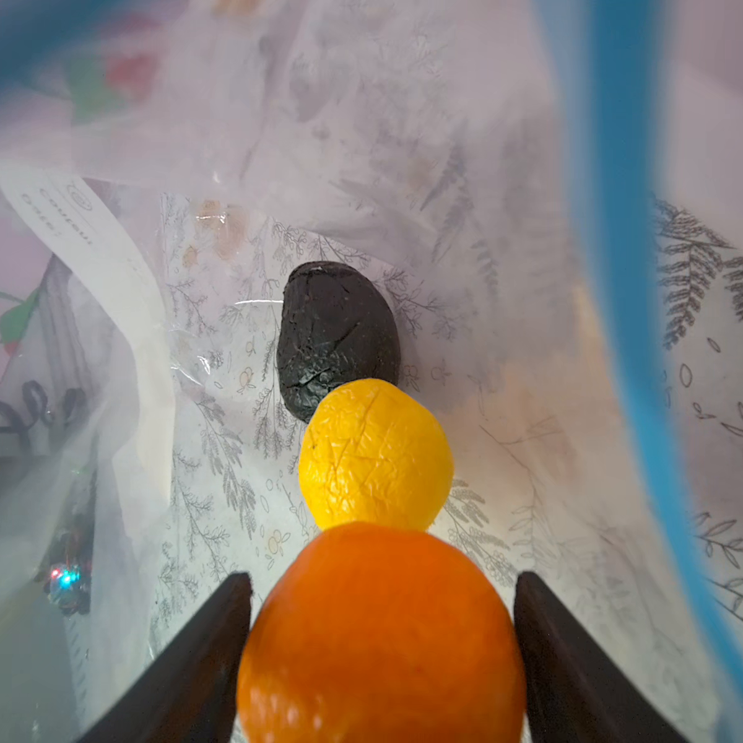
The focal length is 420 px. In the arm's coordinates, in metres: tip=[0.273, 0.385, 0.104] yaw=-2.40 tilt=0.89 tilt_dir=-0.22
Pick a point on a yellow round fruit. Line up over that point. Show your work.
Yellow round fruit: pixel (378, 460)
Spot straight below the gripper: (377, 598)
Error right in the picture ≈ -0.015 m
Error up in the picture ≈ 0.028 m
Picture right, in the arm's axes = (cos(yaw), sin(yaw)) = (cos(-2.40), sin(-2.40)) = (-0.737, -0.675)
Picture up, in the arm's axes = (-sin(yaw), cos(yaw)) = (0.675, -0.737)
Move = error right × picture right + error up × picture up = -0.015 × (-0.737, -0.675) + 0.028 × (0.675, -0.737) = (0.030, -0.011) m
New position = tip + move = (0.273, 0.385) + (0.030, -0.011) = (0.303, 0.374) m
Length of the move = √(0.030² + (-0.011)²) = 0.032 m
Already lined up (within 0.02 m)? 0.032 ≥ 0.02, so no
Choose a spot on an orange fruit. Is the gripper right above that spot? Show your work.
Orange fruit: pixel (382, 651)
Spot straight below the gripper: (377, 598)
Error right in the picture ≈ 0.016 m
Error up in the picture ≈ 0.000 m
Picture right, in the arm's axes = (cos(yaw), sin(yaw)) = (cos(-2.40), sin(-2.40)) = (-0.737, -0.675)
Picture up, in the arm's axes = (-sin(yaw), cos(yaw)) = (0.675, -0.737)
Move = error right × picture right + error up × picture up = 0.016 × (-0.737, -0.675) + 0.000 × (0.675, -0.737) = (-0.012, -0.011) m
New position = tip + move = (0.273, 0.385) + (-0.012, -0.011) = (0.261, 0.374) m
Length of the move = √((-0.012)² + (-0.011)²) = 0.016 m
Lined up (within 0.02 m)? 0.016 < 0.02, so yes
